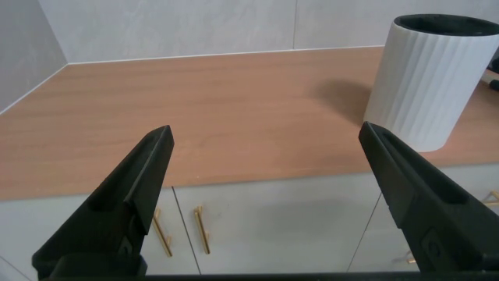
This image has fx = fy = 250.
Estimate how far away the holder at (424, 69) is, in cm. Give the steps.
Actual span ≈ 15.2 cm
Endpoints: (384, 47), (471, 95)
Span in pixels = sqrt((471 - 384)^2 + (95 - 47)^2) = 99 px
Distance = focal length * actual span / span in pixels = 250 * 15.2 / 99 = 38.4 cm
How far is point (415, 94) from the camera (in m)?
0.401
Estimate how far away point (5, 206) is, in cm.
40.9
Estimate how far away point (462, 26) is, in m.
0.399
